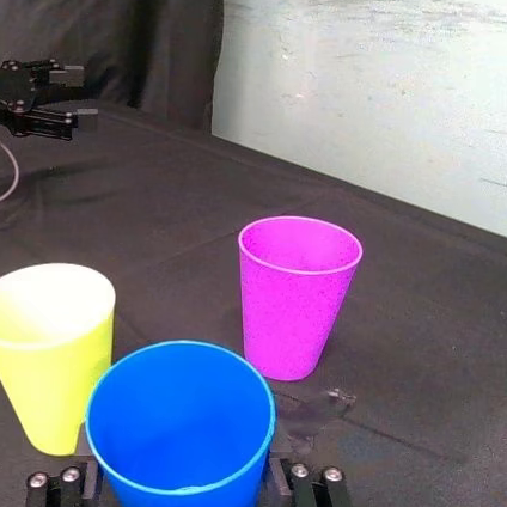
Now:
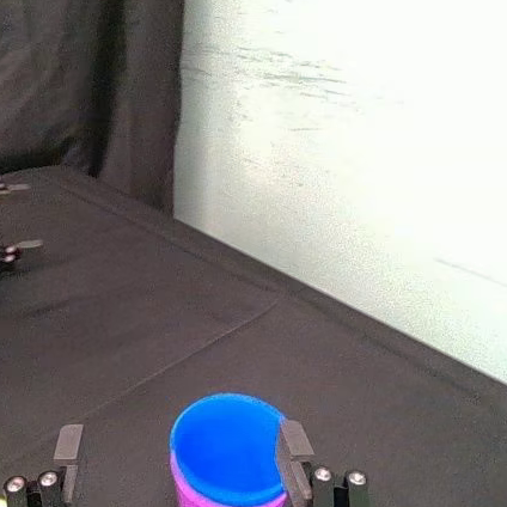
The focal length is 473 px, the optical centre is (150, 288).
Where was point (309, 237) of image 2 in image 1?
[346, 170]
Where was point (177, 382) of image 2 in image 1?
[223, 249]
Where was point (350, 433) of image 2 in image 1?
[396, 288]
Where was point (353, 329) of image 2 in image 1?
[397, 216]
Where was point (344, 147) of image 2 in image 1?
[389, 70]
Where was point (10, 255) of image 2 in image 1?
[68, 118]
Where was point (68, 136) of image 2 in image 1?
[109, 67]
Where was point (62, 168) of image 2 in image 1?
[101, 101]
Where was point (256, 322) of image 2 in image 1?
[299, 209]
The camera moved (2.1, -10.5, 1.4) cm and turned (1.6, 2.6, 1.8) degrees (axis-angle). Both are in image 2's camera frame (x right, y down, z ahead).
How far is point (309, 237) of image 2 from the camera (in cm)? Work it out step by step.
In image 1: (346, 170)
Lens distortion: small
Without the rotation = (346, 170) rotated by (-1.6, -2.6, -1.8) degrees = (317, 180)
Parallax in y = 180 − 237 = -57 px
Pixels from centre = 180 − 288 = -108 px
Depth = (focal length × move down − pixels from centre × move ahead) / parallax = (473 × (-10.5) − (-108) × 1.4) / (-57) = (-4966.5 − (-151.2)) / (-57) = -4815.3 / (-57) = 84.5 cm
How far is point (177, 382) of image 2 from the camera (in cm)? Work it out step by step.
In image 1: (223, 249)
Lens distortion: small
Without the rotation = (223, 249) rotated by (-1.6, -2.6, -1.8) degrees = (200, 261)
Parallax in y = 261 − 382 = -121 px
Pixels from centre = 261 − 288 = -27 px
Depth = (focal length × move down − pixels from centre × move ahead) / parallax = (473 × (-10.5) − (-27) × 1.4) / (-121) = (-4966.5 − (-37.8)) / (-121) = -4928.7 / (-121) = 40.7 cm
